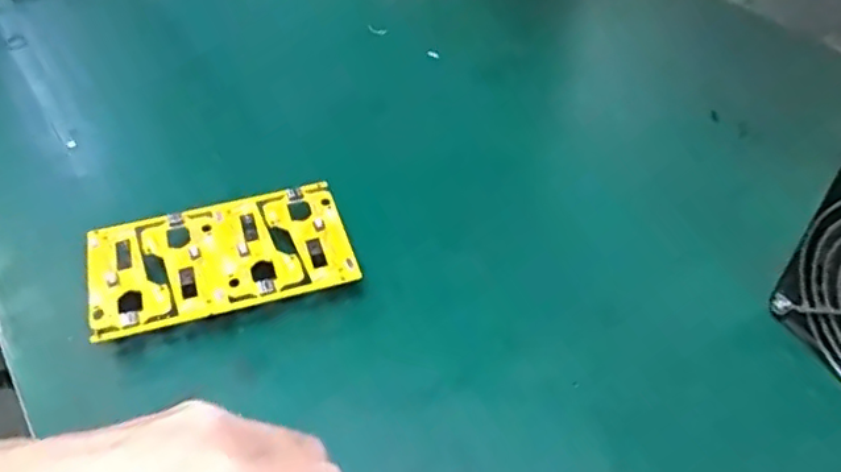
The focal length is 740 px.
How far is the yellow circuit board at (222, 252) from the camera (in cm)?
41.1
